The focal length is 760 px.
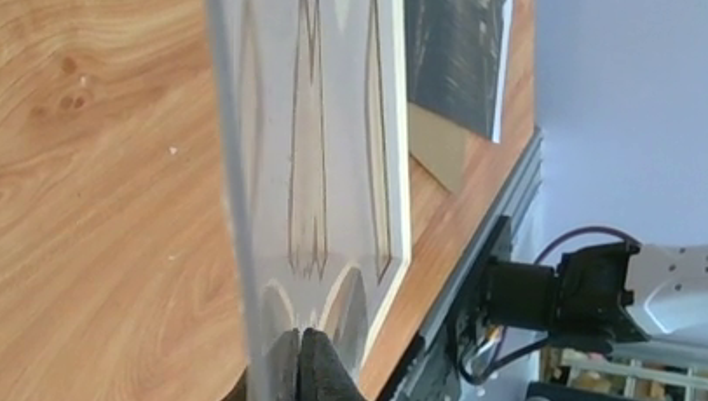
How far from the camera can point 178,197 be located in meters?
0.282

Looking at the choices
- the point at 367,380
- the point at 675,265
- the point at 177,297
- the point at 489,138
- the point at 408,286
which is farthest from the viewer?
the point at 489,138

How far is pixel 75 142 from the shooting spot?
230mm

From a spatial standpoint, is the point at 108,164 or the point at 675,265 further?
the point at 675,265

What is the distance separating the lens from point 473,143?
0.663 m

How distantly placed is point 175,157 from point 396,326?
11.19 inches

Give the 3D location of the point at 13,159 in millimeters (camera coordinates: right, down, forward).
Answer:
(-97, -12, 208)

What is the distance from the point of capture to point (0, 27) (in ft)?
0.661

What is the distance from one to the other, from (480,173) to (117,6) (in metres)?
0.498

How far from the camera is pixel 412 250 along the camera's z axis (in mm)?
541

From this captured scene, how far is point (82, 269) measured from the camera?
237 mm

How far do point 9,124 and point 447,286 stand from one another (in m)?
0.470

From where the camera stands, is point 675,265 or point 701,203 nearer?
point 675,265

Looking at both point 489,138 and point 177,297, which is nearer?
point 177,297

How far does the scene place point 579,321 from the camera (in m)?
0.666

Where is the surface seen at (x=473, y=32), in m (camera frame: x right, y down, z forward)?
(0.093, -0.132, 0.615)

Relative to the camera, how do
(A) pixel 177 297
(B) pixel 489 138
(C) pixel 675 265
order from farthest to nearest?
1. (B) pixel 489 138
2. (C) pixel 675 265
3. (A) pixel 177 297

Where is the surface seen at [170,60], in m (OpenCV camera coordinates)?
(-0.067, -0.050, 0.271)

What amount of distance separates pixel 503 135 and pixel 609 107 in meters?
0.235

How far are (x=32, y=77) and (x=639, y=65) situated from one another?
2.661 feet

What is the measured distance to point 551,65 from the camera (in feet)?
3.071

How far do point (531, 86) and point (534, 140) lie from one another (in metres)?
0.083

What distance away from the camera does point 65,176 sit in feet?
0.745
